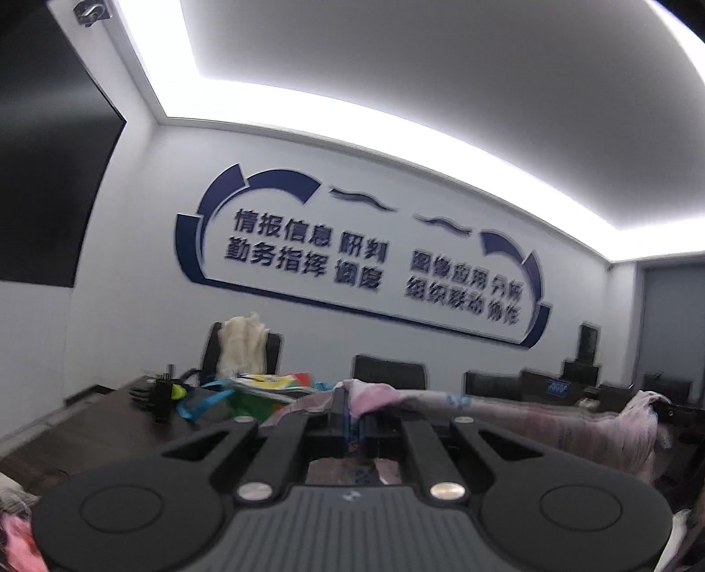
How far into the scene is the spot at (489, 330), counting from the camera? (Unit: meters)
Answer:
3.21 m.
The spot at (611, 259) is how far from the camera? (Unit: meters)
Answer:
3.54 m.
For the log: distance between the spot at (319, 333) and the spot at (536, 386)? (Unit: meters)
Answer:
2.26 m.
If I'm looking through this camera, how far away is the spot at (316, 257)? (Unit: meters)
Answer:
2.80 m.
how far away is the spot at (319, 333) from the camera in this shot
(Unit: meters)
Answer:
2.80 m.
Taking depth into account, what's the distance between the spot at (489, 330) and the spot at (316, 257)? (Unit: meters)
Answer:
1.89 m.
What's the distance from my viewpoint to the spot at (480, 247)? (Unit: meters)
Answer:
3.17 m.
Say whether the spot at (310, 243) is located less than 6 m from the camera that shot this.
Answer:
Yes.
